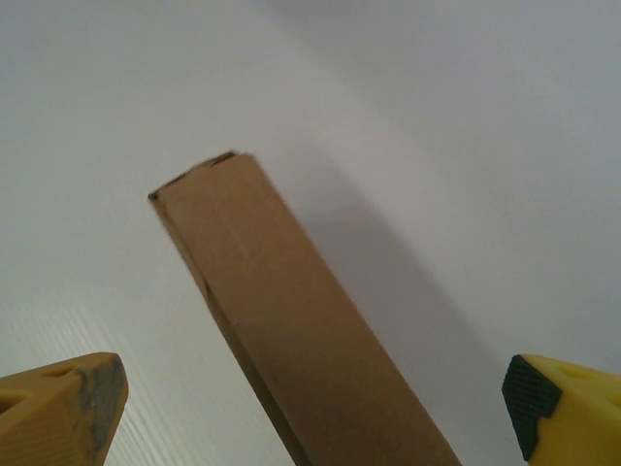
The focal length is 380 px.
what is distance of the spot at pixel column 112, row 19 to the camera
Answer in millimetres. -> From where the picture was taken, the spot at pixel column 112, row 19 is about 311 mm away.
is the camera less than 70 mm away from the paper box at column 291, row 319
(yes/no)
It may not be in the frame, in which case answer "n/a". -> No.
